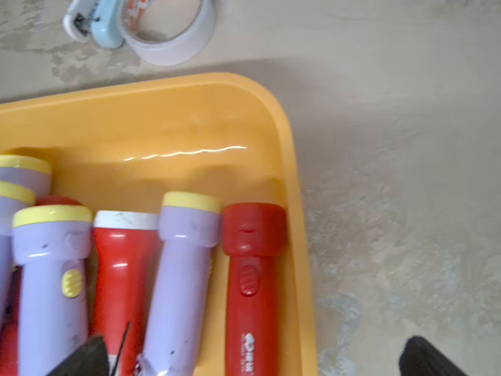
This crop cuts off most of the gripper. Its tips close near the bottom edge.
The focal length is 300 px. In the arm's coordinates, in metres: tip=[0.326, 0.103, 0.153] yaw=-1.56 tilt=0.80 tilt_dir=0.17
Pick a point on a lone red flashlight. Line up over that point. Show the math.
Lone red flashlight: at (252, 306)
Where the gripper would land: (284, 325)
Error right in the picture ≈ -0.018 m
Error up in the picture ≈ 0.011 m
Picture right, in the arm's axes = (cos(yaw), sin(yaw)) = (cos(-1.56), sin(-1.56)) = (0.011, -1.000)
Picture up, in the arm's axes = (-sin(yaw), cos(yaw)) = (1.000, 0.011)
Move = error right * picture right + error up * picture up = -0.018 * (0.011, -1.000) + 0.011 * (1.000, 0.011) = (0.011, 0.018) m
Target = tip + move = (0.326, 0.103) + (0.011, 0.018) = (0.337, 0.121) m
Length of the move = sqrt(0.011^2 + 0.018^2) = 0.021 m
Lined up already (within 0.02 m)? 0.021 >= 0.02, so no
